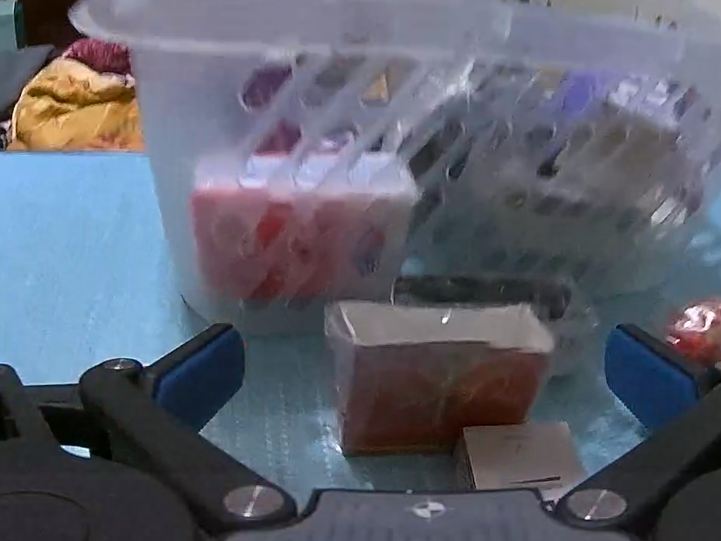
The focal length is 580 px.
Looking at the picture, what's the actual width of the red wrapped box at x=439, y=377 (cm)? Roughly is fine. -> 6 centimetres
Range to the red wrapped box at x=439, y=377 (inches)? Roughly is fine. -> 6 inches
